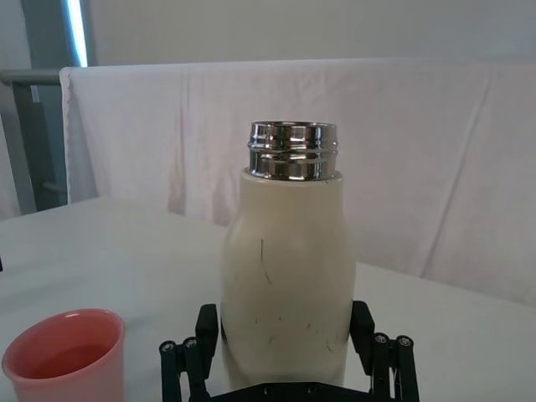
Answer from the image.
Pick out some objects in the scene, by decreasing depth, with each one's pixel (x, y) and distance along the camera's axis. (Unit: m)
white cloth: [9, 208], 1.143 m
white cloth: [173, 138], 0.742 m
pink cup: [77, 355], 0.239 m

